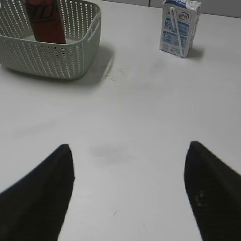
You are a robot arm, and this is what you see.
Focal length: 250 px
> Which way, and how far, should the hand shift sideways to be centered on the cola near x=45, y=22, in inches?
Measured sideways from the fingers, the position of the cola near x=45, y=22 is 5in to the left.
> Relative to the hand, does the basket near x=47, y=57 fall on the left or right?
With the gripper as reference, the basket near x=47, y=57 sits to the left.
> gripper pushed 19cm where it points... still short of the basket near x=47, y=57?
yes
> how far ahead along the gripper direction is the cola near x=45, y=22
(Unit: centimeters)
Projected onto the approach axis, the distance from the fingertips to the cola near x=45, y=22 comes to 34cm.
